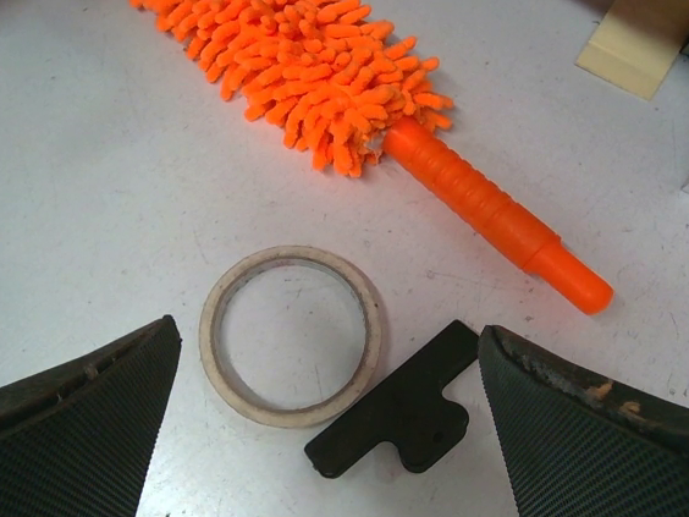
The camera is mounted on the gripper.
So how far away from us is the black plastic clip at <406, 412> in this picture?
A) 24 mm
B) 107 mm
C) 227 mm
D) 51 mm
C)
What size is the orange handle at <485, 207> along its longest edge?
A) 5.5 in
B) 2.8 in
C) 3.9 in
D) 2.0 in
A)
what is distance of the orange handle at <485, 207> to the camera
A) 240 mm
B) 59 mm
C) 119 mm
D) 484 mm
A)
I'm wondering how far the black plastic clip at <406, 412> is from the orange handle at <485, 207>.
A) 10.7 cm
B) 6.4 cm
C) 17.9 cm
A)
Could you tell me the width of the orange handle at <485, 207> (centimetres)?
2.2 cm
